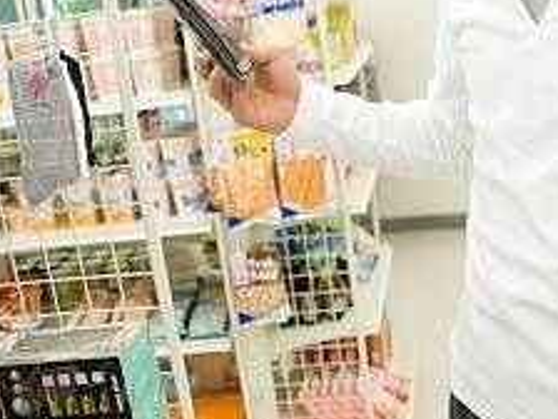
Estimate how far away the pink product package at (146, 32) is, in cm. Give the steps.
Endpoints: (123, 27), (176, 27)
True size ≈ 16.4 cm
Size in the image = 176 - 123 = 53 px
Focal length ≈ 1010 px
Depth = focal length · true size / size in the image = 1010 · 16.4 / 53 = 312.5 cm
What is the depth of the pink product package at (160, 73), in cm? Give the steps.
Endpoints: (130, 71), (183, 71)
True size ≈ 16.6 cm
Size in the image = 183 - 130 = 53 px
Depth = focal length · true size / size in the image = 1010 · 16.6 / 53 = 316.3 cm
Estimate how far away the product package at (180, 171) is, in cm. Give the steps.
Endpoints: (178, 137), (187, 214)
True size ≈ 23.7 cm
Size in the image = √((187 - 178)² + (214 - 137)²) = 78 px
Depth = focal length · true size / size in the image = 1010 · 23.7 / 78 = 306.9 cm
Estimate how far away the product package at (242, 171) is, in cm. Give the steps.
Endpoints: (240, 129), (240, 223)
True size ≈ 26.2 cm
Size in the image = 223 - 129 = 94 px
Depth = focal length · true size / size in the image = 1010 · 26.2 / 94 = 281.5 cm
